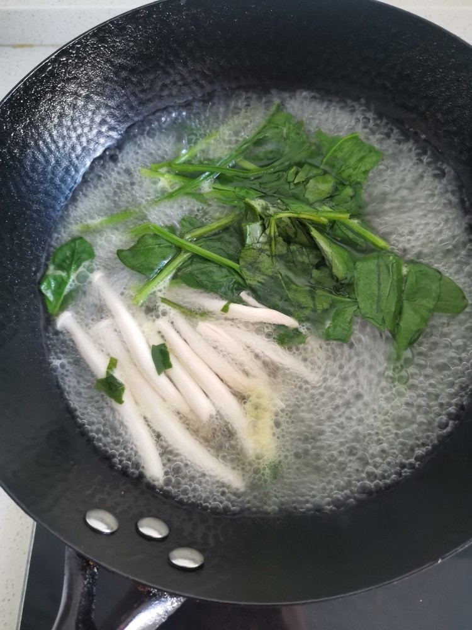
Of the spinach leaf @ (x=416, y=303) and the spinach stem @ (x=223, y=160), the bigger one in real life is the spinach stem.
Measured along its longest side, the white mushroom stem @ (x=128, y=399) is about 106 millimetres.
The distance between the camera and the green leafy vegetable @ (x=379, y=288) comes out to 358 millimetres.
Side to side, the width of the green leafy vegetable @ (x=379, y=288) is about 27 millimetres.
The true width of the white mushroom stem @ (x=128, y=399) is 12 millimetres.
